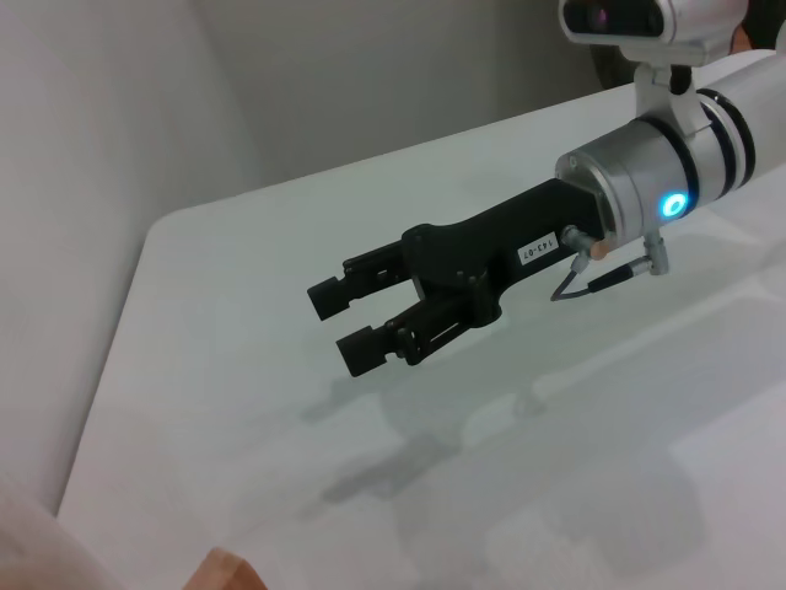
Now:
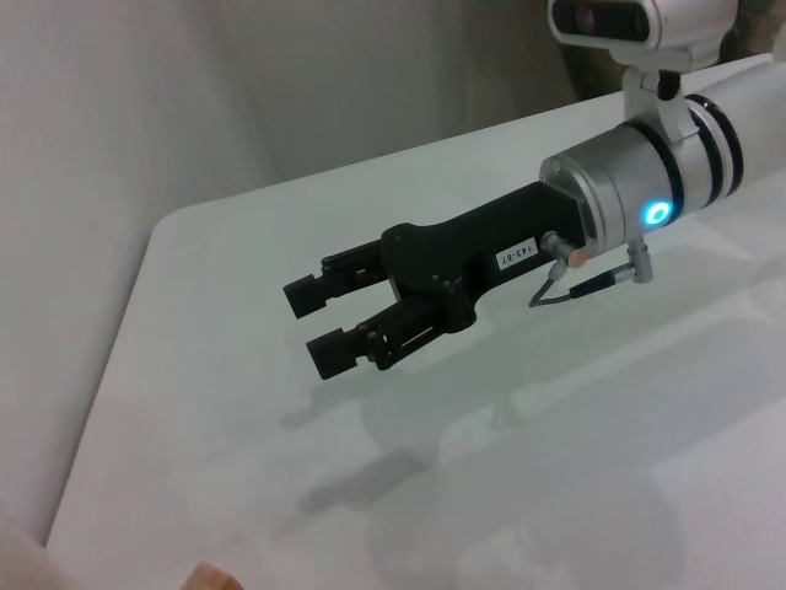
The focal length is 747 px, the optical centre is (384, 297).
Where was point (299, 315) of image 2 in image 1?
[323, 316]
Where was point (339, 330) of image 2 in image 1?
[368, 327]
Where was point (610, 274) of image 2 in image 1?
[628, 268]
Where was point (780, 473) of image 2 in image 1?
out of view
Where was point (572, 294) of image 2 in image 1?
[591, 288]
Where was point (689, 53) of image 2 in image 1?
[702, 47]
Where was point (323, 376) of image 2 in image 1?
[353, 373]
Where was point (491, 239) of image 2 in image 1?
[513, 235]
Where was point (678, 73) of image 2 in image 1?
[690, 66]
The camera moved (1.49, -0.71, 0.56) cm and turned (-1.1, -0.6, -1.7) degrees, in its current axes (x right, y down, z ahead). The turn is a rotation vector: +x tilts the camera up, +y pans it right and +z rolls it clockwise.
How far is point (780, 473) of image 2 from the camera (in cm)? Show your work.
Same point in image 1: out of view, so can't triangulate
Depth by eye ~ 33.6 cm
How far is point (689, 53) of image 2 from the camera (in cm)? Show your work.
Same point in image 1: (702, 47)
Lens distortion: small
With the camera's turn undone = (702, 47) rotated by (1.1, 0.6, 1.7) degrees = (721, 40)
Parallax in x = 721 - 689 = 32 px
Pixels from centre = 721 - 384 = 337 px
Depth = (focal length * move right - pixels from centre * move ahead) / parallax = (747 * 1.49 - 337 * 0.56) / 32 = (1113.03 - 188.72) / 32 = 924.31 / 32 = 28.9 cm
